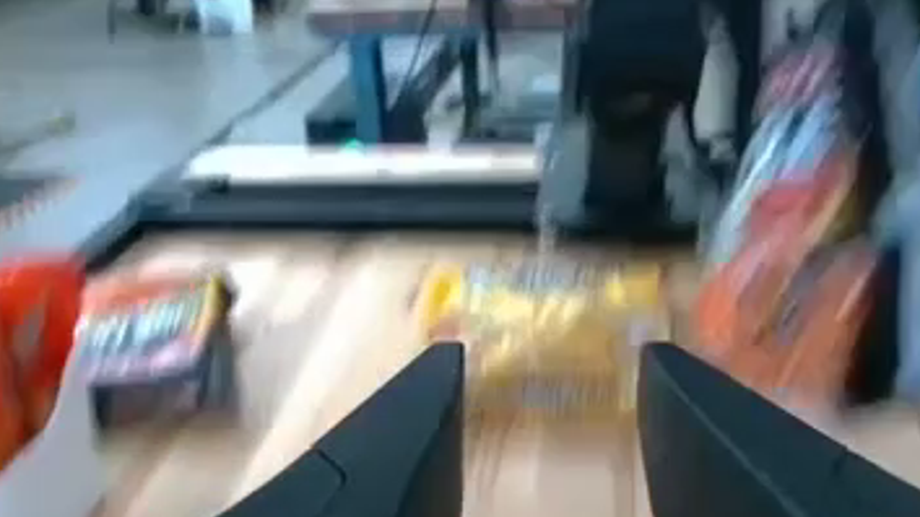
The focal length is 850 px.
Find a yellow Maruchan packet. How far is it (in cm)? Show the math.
Location: (552, 320)
Opposite edges: (430, 339), (653, 339)
Apparent size = 653 - 430 = 223 px
True size: about 11.4 cm
Distance = focal length * true size / apparent size = 850 * 11.4 / 223 = 43.5 cm
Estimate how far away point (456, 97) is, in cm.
286.8
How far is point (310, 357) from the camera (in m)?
0.481
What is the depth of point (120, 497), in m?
0.381
